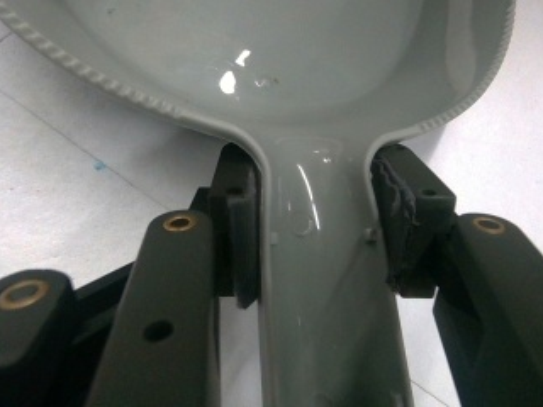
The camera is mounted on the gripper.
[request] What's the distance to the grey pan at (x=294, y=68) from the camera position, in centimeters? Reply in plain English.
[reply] In this image, the depth of the grey pan at (x=294, y=68) is roughly 12.3 centimeters.
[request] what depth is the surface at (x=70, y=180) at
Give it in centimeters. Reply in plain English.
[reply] The estimated depth of the surface at (x=70, y=180) from the camera is 10.5 centimeters.
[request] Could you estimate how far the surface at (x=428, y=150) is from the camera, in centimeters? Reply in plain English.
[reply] In camera coordinates, the surface at (x=428, y=150) has a depth of 13.9 centimeters.
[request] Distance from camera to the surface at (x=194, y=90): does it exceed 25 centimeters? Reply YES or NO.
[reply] NO
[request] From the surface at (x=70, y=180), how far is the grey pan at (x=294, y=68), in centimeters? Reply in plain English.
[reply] Taking depth into account, the surface at (x=70, y=180) and the grey pan at (x=294, y=68) are 7.6 centimeters apart.
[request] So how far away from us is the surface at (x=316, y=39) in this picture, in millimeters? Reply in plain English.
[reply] Measured from the camera, the surface at (x=316, y=39) is 129 millimeters away.
